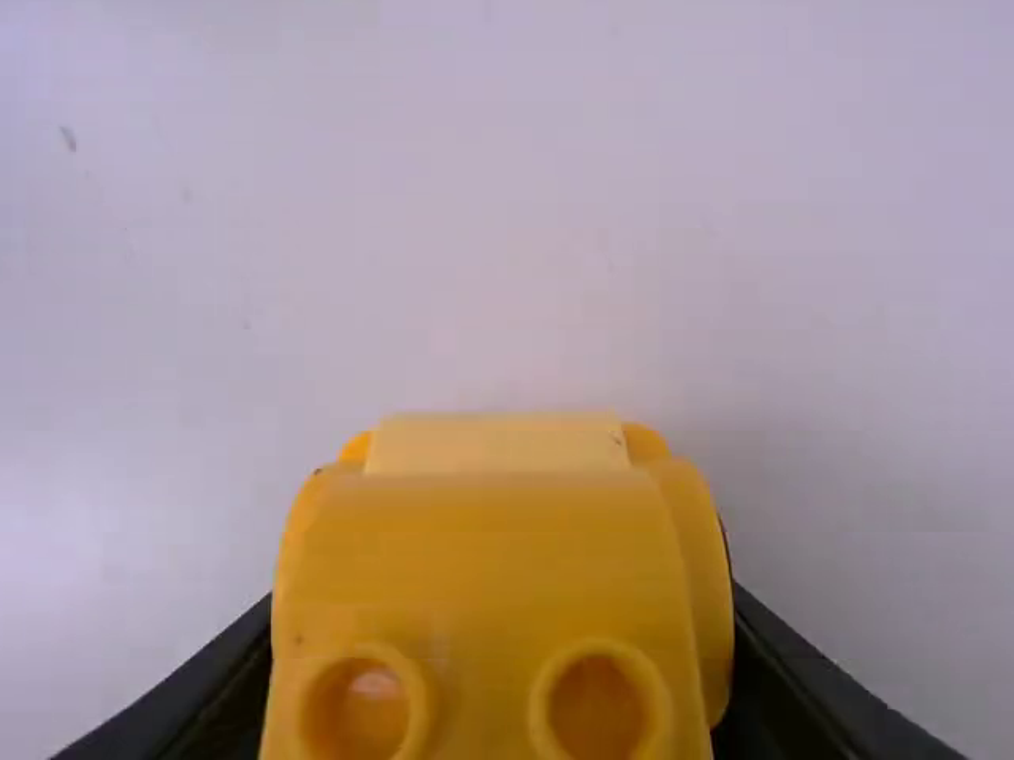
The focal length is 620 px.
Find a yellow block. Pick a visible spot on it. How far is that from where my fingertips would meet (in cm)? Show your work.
Where the fingertips would meet: pixel (513, 615), depth ≈ 9.5 cm
Yellow block: pixel (491, 554), depth ≈ 6.2 cm
Ahead = object depth - fingertip depth = 6.2 - 9.5 = -3.3 cm
Right of the fingertips ≈ -0.2 cm
Down from the fingertips ≈ -1.8 cm
Distance = √(ahead² + right² + down²) = √((-3.3)² + (-0.2)² + (-1.8)²) = 3.8 cm
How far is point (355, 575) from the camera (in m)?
0.061
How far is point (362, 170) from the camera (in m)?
0.131
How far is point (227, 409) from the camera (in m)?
0.126
